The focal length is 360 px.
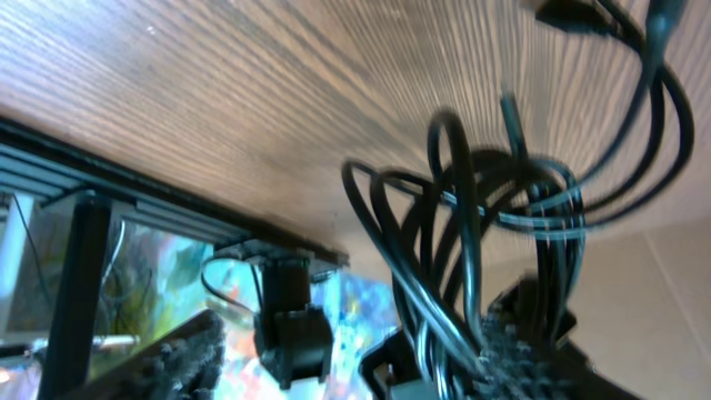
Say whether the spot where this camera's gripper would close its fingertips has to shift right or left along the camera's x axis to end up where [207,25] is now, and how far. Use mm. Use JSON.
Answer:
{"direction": "left", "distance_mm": 75}

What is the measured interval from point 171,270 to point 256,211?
117.7cm

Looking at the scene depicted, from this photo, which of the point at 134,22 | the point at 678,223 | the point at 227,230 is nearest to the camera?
the point at 134,22

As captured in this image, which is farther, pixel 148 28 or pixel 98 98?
pixel 98 98

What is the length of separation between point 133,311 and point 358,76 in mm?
1532

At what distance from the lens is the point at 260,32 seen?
19.2cm

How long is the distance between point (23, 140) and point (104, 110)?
0.057m

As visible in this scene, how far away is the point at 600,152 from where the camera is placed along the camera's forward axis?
38.4 centimetres

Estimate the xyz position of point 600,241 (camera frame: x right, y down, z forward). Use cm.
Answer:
(55.5, 9.3, 81.5)

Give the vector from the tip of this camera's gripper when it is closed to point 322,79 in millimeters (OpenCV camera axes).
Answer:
(-21, -111, 134)

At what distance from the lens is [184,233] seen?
368mm

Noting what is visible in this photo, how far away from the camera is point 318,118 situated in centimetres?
26.6

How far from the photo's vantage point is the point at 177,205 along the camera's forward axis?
0.324m

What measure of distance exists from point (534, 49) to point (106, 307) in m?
1.741

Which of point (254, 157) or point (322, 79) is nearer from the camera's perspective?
point (322, 79)

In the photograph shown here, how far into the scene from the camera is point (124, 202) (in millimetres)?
293

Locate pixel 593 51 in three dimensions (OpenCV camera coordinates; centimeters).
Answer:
(15.9, -10.0, 23.9)

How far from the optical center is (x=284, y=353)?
39.4cm

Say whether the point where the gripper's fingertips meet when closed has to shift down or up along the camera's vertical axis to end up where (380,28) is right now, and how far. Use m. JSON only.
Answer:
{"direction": "up", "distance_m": 0.129}

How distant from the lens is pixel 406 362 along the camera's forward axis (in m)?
0.216

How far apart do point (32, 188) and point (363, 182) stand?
0.882 ft

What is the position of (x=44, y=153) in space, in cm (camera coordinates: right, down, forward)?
(-20.8, -3.1, 23.8)

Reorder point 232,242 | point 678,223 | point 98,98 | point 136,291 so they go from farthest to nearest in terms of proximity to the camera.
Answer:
point 136,291 > point 678,223 > point 232,242 > point 98,98

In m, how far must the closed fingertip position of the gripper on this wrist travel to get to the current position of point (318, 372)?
0.373

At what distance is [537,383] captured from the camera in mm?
67

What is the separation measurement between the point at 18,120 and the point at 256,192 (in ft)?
0.591
